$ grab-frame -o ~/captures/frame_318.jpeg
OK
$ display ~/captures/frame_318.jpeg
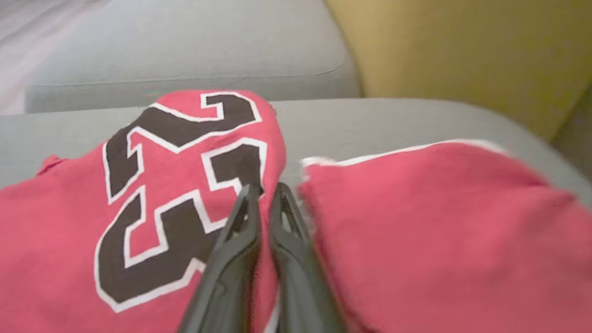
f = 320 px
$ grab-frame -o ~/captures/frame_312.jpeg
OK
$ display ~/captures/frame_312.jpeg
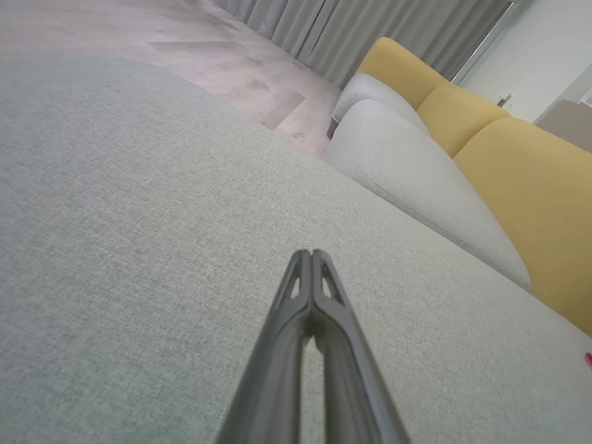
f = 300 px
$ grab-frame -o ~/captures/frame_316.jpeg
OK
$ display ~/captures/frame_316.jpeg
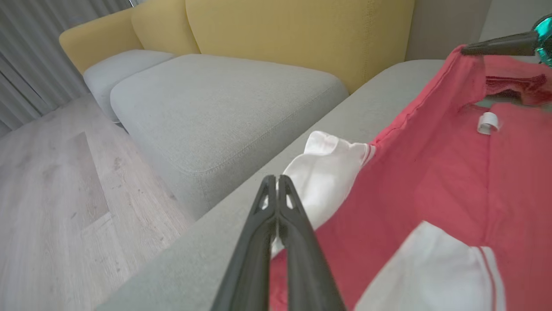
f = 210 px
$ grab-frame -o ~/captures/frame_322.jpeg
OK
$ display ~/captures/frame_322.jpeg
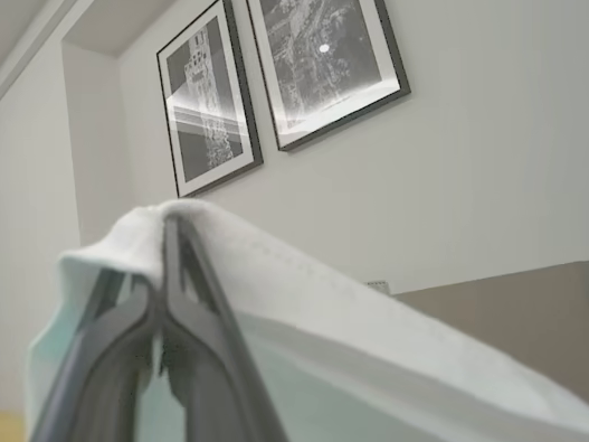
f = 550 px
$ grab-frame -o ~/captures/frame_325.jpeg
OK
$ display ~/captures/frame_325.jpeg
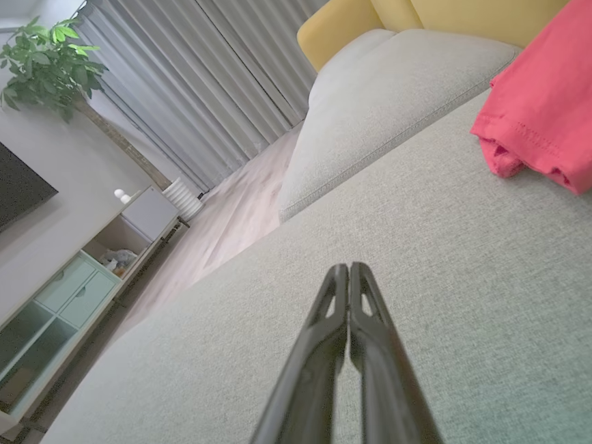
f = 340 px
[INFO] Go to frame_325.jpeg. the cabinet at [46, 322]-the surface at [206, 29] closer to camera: The cabinet at [46, 322].
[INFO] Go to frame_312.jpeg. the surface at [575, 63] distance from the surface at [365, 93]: 45.7 inches.
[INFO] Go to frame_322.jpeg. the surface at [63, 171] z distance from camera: 80.0 inches.
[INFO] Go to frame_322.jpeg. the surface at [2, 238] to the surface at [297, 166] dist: 67.0 inches.
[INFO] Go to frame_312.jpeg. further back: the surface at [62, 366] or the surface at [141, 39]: The surface at [141, 39].
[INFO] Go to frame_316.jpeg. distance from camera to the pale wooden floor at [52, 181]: 46.5 inches.
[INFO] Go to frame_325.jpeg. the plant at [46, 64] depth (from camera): 113.1 inches.
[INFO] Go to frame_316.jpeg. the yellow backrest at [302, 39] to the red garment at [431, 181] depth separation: 18.5 inches.
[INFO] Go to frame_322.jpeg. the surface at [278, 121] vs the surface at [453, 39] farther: The surface at [278, 121].
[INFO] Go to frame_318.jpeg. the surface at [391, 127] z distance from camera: 12.3 inches.
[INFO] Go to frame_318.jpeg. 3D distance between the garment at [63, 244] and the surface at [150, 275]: 2.8 inches.
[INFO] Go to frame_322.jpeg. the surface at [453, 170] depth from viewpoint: 51.3 inches.
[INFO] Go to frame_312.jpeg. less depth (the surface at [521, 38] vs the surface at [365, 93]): The surface at [365, 93].
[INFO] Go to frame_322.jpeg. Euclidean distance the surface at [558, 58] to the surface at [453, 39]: 8.7 inches.
